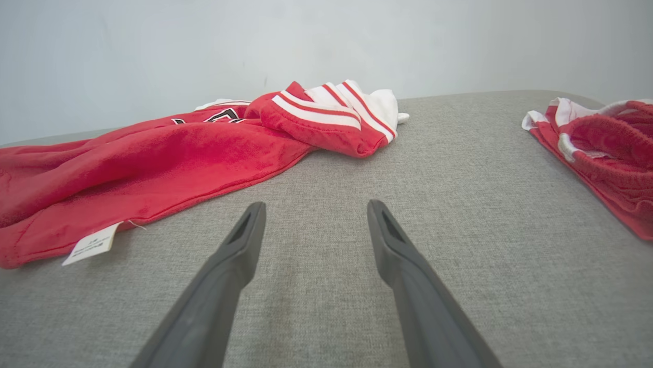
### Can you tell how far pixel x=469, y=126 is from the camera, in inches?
9.9 in.

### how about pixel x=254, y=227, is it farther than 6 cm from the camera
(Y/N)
Y.

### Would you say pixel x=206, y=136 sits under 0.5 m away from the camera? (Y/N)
Y.

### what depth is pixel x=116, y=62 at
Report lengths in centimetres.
49.2 cm.

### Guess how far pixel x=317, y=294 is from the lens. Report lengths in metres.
0.126 m.

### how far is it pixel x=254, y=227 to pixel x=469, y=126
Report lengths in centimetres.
24.4 cm.

